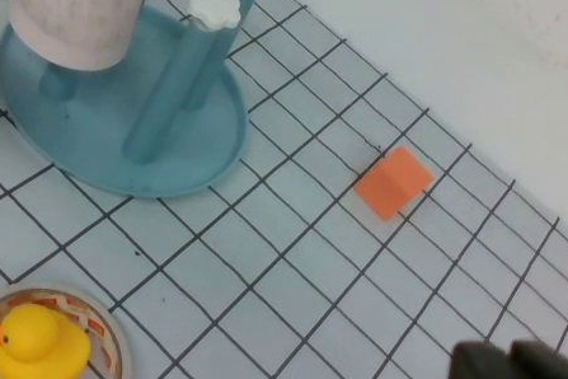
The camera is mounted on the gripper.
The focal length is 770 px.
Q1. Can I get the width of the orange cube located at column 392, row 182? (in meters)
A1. Around 0.048 m across.

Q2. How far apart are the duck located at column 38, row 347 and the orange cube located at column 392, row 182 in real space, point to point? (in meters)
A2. ~0.299 m

